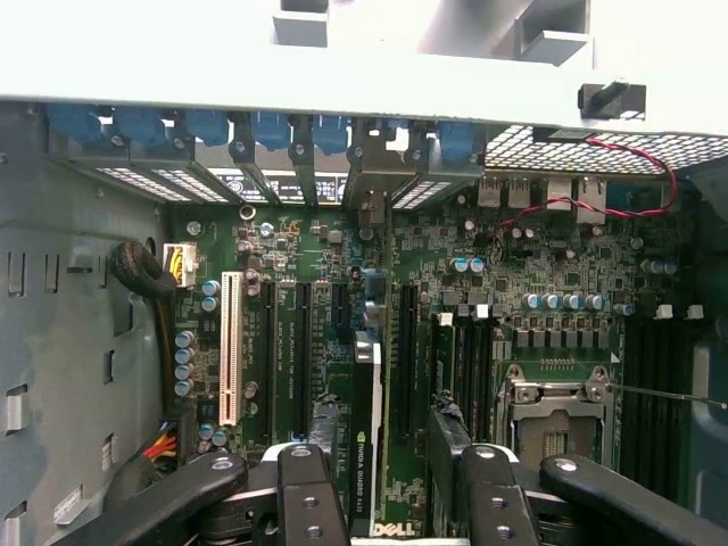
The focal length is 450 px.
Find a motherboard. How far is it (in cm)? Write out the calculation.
Pixel: (320, 321)
Edge pixels: (178, 382), (623, 342)
Size in the image = √((623 - 178)² + (382 - 342)²) = 447 px
Real size ≈ 27.0 cm
Depth = focal length × real size / size in the image = 450 × 27.0 / 447 = 27.2 cm
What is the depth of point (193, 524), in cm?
8.6
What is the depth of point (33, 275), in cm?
14.7
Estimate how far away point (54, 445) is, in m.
0.160
